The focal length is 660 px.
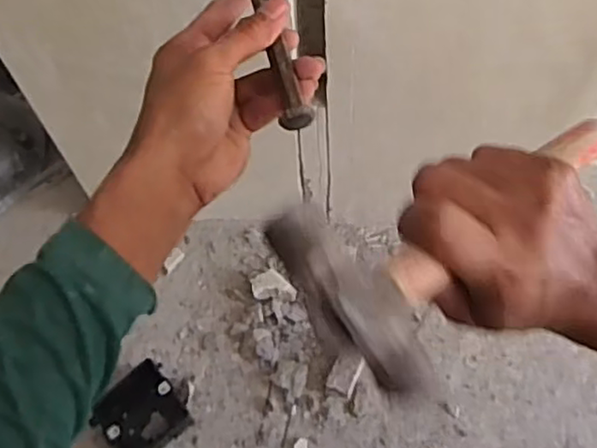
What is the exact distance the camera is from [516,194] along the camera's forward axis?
1.031 feet

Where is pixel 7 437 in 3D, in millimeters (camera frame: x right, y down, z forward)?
(-146, 105, 342)

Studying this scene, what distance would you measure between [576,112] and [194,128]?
1.283ft

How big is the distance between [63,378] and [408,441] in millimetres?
464

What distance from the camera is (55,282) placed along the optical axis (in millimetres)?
348

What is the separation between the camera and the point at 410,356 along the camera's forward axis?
25.9 cm

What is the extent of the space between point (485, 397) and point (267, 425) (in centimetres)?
23.3

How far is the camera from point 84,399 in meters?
0.367

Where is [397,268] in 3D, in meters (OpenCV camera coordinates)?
(0.041, 0.017, 0.282)

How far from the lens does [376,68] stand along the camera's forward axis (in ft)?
1.867

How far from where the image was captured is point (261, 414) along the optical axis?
0.737 metres

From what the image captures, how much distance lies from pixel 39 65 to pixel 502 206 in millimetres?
443

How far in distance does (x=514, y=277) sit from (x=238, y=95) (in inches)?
7.91

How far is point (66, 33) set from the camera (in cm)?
53.6

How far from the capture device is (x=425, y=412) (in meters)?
0.736

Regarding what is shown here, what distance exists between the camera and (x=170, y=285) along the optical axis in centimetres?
81.1

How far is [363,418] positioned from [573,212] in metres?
0.458

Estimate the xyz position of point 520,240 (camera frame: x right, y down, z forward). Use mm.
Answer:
(100, 6, 304)

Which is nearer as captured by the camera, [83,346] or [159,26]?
[83,346]
